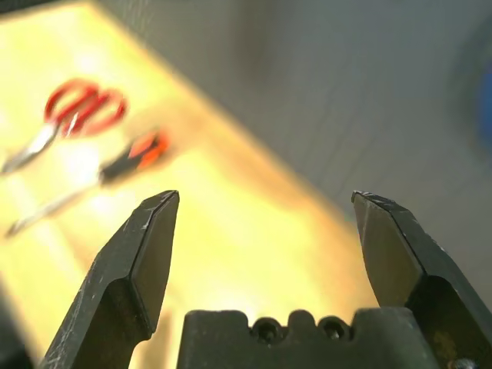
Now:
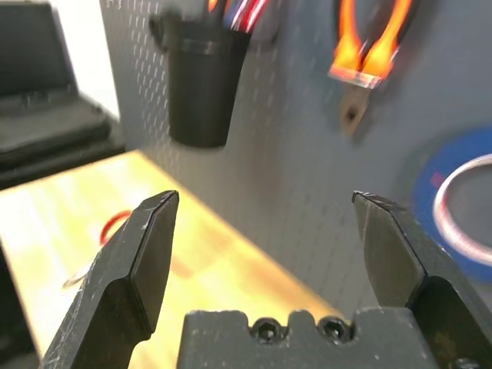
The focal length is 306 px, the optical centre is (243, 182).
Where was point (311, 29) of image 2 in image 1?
out of view
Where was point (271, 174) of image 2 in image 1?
[263, 38]
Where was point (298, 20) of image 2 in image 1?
out of view
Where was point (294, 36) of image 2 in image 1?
out of view
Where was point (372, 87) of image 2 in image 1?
out of view
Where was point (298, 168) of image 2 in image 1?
[302, 28]
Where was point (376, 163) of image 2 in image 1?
[426, 18]
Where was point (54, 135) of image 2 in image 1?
out of view
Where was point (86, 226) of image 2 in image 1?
[24, 102]
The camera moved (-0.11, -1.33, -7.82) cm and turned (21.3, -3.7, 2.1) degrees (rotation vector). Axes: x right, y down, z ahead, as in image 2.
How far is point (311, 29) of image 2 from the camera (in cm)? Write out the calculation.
Match in image 1: out of view, so can't triangulate
Estimated depth ≈ 28.3 cm
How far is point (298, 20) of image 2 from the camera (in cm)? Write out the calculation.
Match in image 1: out of view, so can't triangulate
Estimated depth ≈ 29.0 cm
